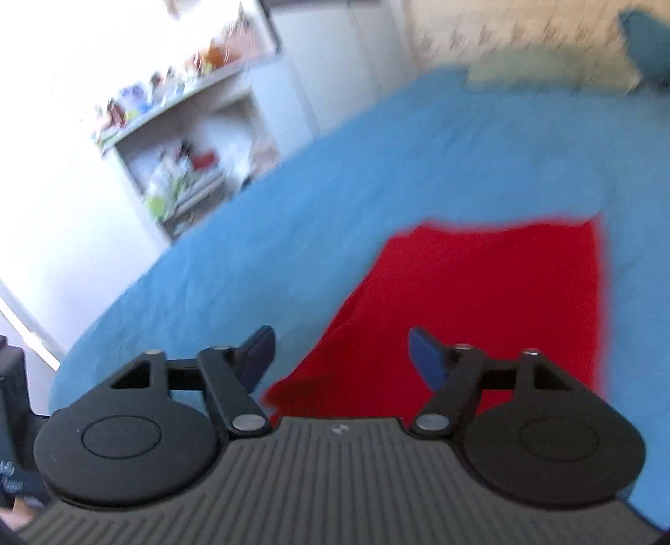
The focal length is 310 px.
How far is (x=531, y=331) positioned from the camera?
22.6cm

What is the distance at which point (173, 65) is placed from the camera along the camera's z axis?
0.887 m

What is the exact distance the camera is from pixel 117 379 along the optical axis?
67mm

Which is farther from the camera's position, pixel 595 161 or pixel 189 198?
pixel 189 198

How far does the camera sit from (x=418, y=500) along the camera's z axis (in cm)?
3.8

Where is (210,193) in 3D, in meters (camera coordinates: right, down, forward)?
(-0.506, -0.282, 1.112)

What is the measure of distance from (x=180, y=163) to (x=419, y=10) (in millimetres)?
1311

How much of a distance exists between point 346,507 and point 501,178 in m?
0.530

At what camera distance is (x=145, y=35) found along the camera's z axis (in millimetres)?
769

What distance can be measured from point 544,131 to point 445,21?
945 millimetres

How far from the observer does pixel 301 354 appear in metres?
0.310

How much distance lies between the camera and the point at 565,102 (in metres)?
0.668

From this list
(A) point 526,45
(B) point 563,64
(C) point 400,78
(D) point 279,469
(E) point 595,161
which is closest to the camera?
(D) point 279,469

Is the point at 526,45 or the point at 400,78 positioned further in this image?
the point at 400,78

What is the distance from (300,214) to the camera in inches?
22.74

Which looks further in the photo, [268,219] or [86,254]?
[86,254]

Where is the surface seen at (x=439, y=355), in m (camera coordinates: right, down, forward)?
(0.034, 0.031, 0.101)

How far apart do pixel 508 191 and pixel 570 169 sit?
144 mm

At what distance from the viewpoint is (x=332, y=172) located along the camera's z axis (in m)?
0.685

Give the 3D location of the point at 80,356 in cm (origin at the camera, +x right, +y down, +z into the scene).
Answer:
(-52.1, 17.9, 43.9)

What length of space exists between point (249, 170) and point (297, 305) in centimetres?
90.3

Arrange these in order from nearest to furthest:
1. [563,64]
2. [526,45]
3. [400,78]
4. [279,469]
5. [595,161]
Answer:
[279,469], [595,161], [563,64], [526,45], [400,78]

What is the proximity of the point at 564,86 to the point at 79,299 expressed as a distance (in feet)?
6.586
